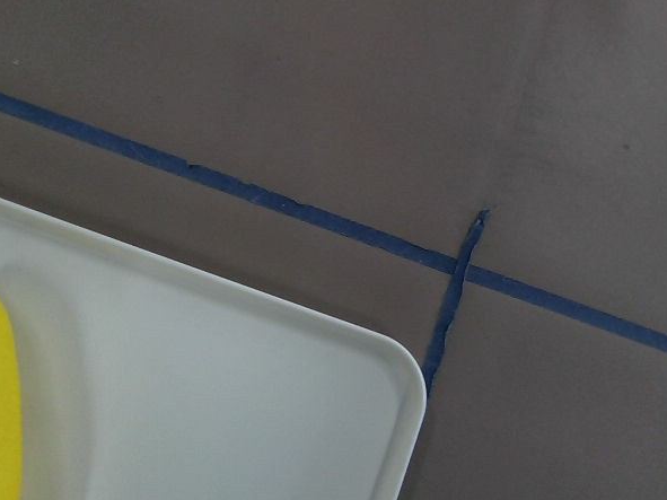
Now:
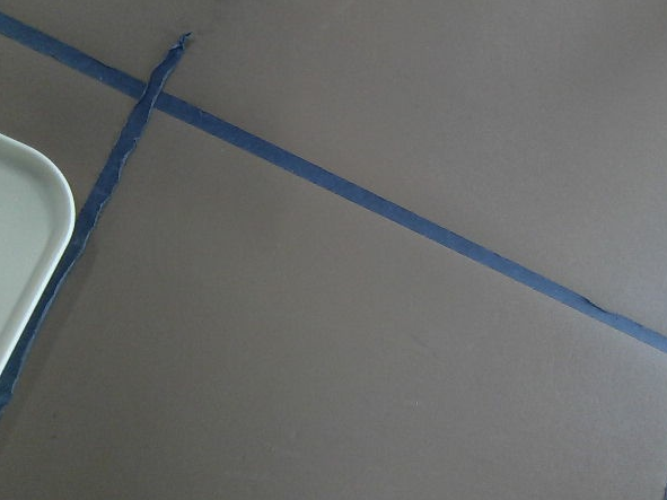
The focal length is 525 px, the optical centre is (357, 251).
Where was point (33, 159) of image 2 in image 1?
[383, 344]
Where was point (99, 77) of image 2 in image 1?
[419, 259]
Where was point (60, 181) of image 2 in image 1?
[411, 362]
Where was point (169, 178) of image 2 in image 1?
[486, 344]
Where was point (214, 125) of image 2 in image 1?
[517, 289]
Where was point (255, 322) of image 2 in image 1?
[575, 473]
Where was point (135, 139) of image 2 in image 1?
[454, 311]
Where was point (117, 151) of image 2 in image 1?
[441, 325]
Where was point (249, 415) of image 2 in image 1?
out of view
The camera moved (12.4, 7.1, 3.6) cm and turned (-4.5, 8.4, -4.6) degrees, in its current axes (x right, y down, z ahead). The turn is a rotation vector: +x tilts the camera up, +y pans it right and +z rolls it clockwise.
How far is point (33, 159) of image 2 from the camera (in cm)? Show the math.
Same point in image 1: (383, 344)
Lens distortion: small
Without the rotation = (383, 344) rotated by (4.5, -8.4, 4.6) degrees = (300, 301)
Parallax in x = 300 − 33 = 267 px
Pixels from centre = 300 − 357 = -57 px
Depth = (focal length × move right − pixels from centre × move ahead) / parallax = (525 × 12.4 − (-57) × 3.6) / 267 = (6510 − (-205.2)) / 267 = 6715.2 / 267 = 25.2 cm
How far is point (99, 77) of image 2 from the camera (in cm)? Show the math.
Same point in image 1: (419, 259)
Lens distortion: small
Without the rotation = (419, 259) rotated by (4.5, -8.4, 4.6) degrees = (343, 220)
Parallax in x = 343 − 99 = 244 px
Pixels from centre = 343 − 357 = -14 px
Depth = (focal length × move right − pixels from centre × move ahead) / parallax = (525 × 12.4 − (-14) × 3.6) / 244 = (6510 − (-50.4)) / 244 = 6560.4 / 244 = 26.9 cm
